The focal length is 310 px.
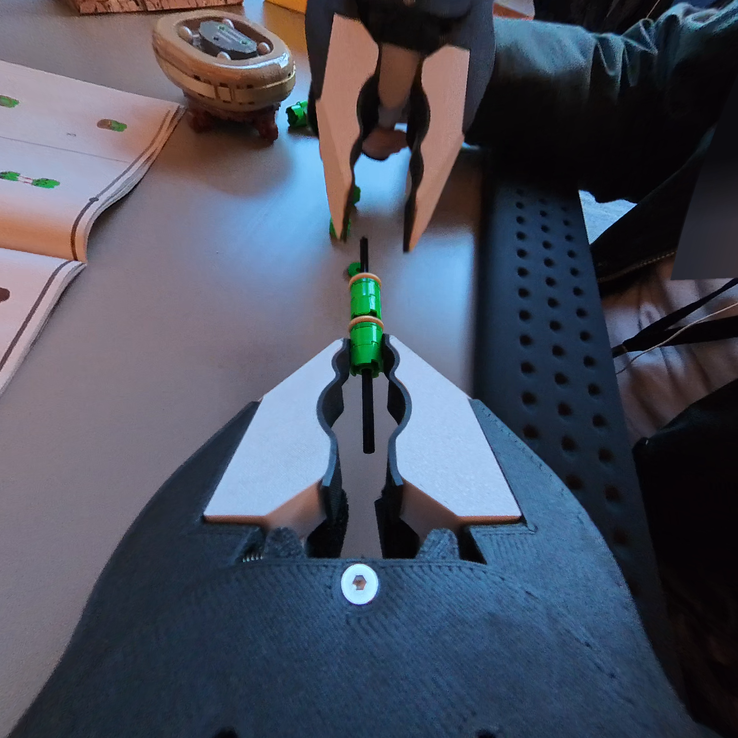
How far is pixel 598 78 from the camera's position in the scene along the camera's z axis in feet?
0.865

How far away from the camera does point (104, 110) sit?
0.255 m

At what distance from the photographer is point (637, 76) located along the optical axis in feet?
0.872

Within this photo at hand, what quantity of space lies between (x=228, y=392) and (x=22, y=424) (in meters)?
0.090

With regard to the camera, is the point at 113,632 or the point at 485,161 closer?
the point at 113,632

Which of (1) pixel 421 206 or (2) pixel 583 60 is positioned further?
(2) pixel 583 60

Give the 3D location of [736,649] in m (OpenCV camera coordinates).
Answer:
(0.269, 0.205, 0.226)

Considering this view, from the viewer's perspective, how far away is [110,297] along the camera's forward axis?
0.602 feet

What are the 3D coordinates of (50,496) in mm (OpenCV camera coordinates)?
(-140, 56, 136)

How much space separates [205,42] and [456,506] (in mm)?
354

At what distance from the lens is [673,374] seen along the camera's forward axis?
9.88 inches

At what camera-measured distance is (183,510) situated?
0.065 m

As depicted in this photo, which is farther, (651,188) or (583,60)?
(651,188)

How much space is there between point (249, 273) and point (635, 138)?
364 millimetres

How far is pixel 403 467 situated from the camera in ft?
0.243

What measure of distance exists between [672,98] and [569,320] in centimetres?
22.7

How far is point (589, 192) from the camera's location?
33.9 cm

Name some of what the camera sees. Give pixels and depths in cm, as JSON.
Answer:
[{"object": "open instruction booklet", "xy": [60, 167], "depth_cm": 21.1}, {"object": "grey table", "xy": [180, 359], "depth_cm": 17.5}, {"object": "stem assembly", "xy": [364, 315], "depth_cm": 14.9}, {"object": "dark perforated panel", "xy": [551, 339], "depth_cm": 21.1}]
